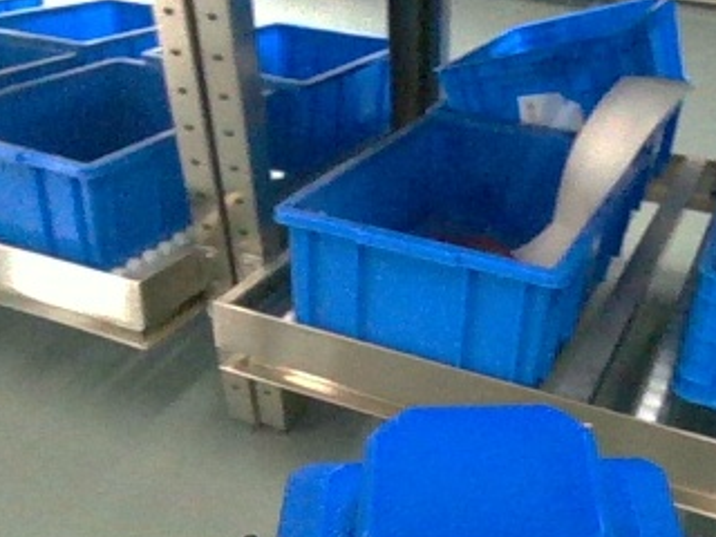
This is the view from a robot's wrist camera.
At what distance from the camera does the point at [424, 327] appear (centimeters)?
~107.4 centimeters
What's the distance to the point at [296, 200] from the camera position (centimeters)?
~111.1 centimeters
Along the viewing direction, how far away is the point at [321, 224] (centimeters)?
~106.4 centimeters
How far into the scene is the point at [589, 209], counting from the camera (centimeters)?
~133.8 centimeters
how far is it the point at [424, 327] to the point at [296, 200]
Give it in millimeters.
~219 millimeters
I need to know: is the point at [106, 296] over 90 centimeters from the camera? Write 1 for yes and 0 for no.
1
